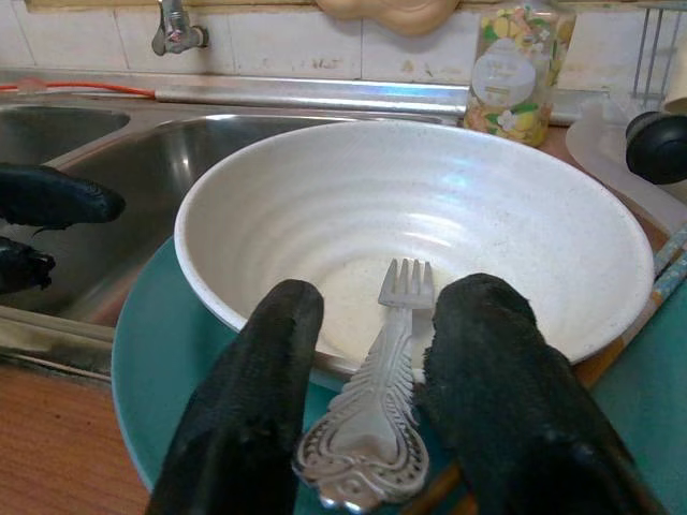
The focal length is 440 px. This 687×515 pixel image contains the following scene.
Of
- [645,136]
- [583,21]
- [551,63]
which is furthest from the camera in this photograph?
[583,21]

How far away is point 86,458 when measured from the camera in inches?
6.20

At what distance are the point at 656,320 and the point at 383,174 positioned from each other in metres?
0.135

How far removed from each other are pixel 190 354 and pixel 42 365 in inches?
3.28

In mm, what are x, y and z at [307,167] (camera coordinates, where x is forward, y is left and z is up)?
(218, 17, 42)

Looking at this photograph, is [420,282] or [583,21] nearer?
[420,282]

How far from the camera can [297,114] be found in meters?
0.536

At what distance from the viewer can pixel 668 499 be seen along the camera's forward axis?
0.110 m

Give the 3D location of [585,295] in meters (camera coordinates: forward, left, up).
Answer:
(0.149, -0.085, -0.015)

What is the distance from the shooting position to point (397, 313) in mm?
182

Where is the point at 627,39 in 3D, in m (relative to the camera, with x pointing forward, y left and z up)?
(0.454, -0.305, 0.226)

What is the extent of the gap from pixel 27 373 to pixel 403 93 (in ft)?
1.578

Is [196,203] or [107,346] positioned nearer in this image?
[196,203]

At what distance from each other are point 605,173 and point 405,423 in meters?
0.314

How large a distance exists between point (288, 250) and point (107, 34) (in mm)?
657

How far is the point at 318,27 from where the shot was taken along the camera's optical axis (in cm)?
55.6

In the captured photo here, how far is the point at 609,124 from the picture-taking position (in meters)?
0.399

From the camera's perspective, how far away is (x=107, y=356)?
19.5cm

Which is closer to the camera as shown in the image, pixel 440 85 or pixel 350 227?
pixel 350 227

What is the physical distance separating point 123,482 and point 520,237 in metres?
0.184

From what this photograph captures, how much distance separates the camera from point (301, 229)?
21.5 cm

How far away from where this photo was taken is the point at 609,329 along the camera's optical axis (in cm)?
11.0

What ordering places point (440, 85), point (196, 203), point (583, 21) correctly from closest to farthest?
1. point (196, 203)
2. point (583, 21)
3. point (440, 85)
